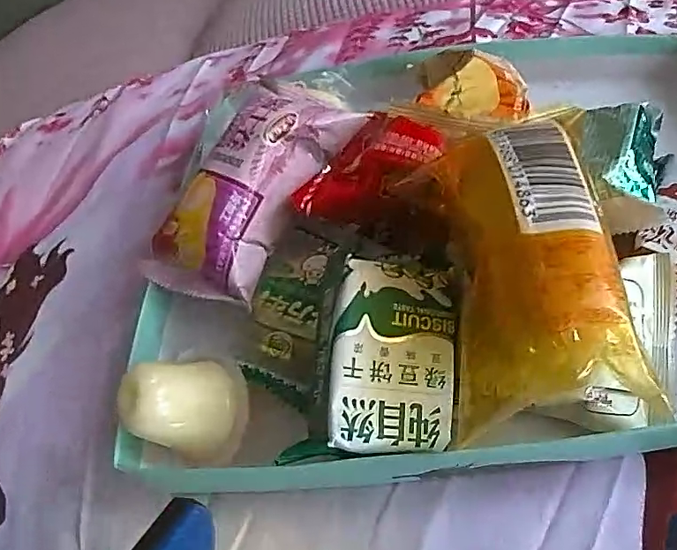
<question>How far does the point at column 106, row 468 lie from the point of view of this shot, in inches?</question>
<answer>Approx. 8.5 in.</answer>
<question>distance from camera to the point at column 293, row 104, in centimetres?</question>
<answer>Approx. 22.3 cm.</answer>
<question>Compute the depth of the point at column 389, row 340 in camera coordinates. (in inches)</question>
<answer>Approx. 6.6 in.</answer>
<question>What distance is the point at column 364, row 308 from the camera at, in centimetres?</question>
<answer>Approx. 16.9 cm.</answer>
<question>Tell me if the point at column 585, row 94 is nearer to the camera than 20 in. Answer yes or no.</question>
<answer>Yes.</answer>
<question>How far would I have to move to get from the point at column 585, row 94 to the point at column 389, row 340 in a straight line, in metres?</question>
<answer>Approx. 0.208 m.</answer>
